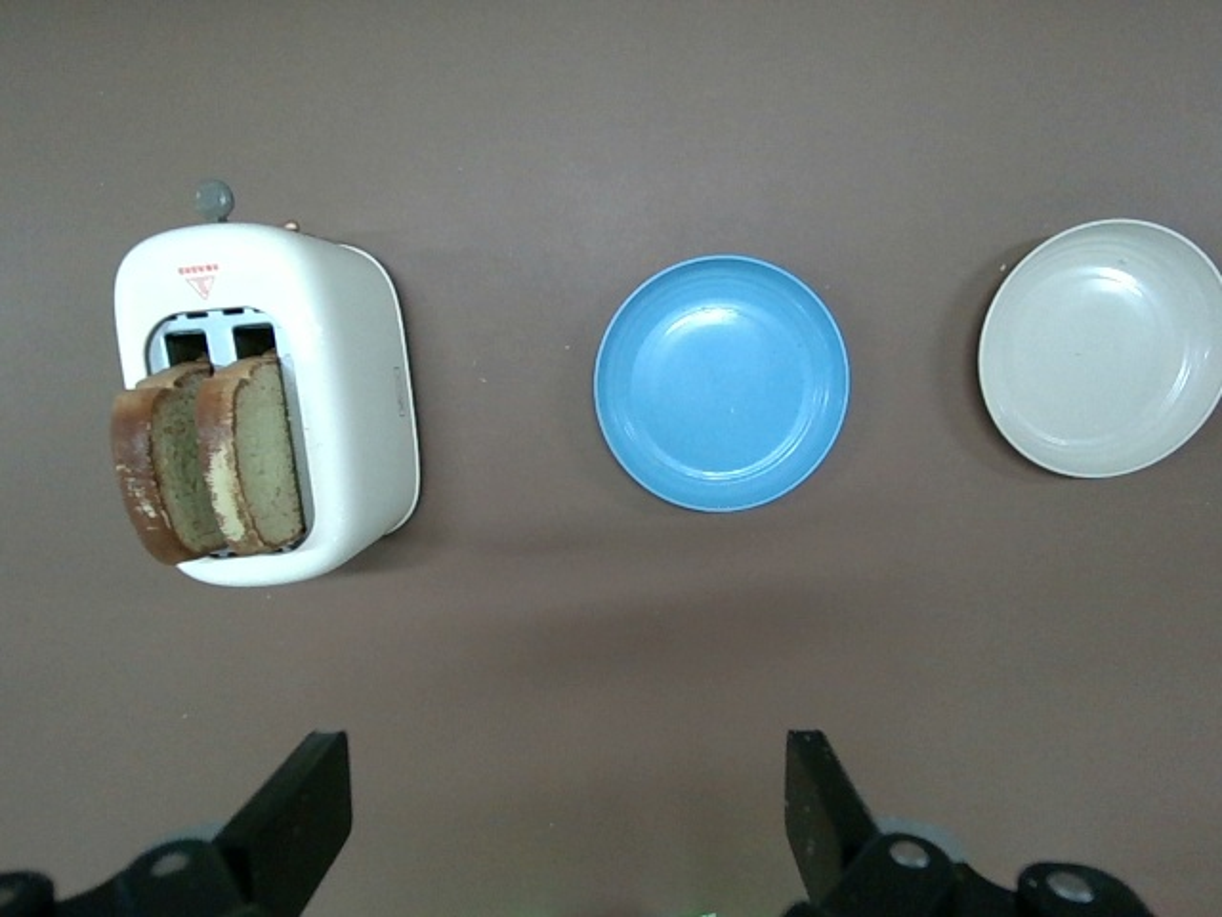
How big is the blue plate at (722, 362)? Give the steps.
Real size ≈ 19.9 cm
Edges: (721, 256), (721, 511)
Apparent size = 511 - 256 = 255 px
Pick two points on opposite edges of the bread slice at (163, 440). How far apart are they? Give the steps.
Real size ≈ 10.4 cm
Edges: (158, 373), (173, 561)
Apparent size = √((173 - 158)² + (561 - 373)²) = 189 px
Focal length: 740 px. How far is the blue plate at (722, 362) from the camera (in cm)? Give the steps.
Depth = focal length · real size / apparent size = 740 · 19.9 / 255 = 57.7 cm
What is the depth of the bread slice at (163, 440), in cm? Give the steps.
Depth = focal length · real size / apparent size = 740 · 10.4 / 189 = 40.7 cm
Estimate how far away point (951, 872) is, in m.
0.100
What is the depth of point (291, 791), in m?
0.125
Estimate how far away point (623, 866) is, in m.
0.673
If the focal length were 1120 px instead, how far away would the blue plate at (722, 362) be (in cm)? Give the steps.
Depth = focal length · real size / apparent size = 1120 · 19.9 / 255 = 87.4 cm
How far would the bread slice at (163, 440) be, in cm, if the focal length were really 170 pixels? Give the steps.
Depth = focal length · real size / apparent size = 170 · 10.4 / 189 = 9.4 cm
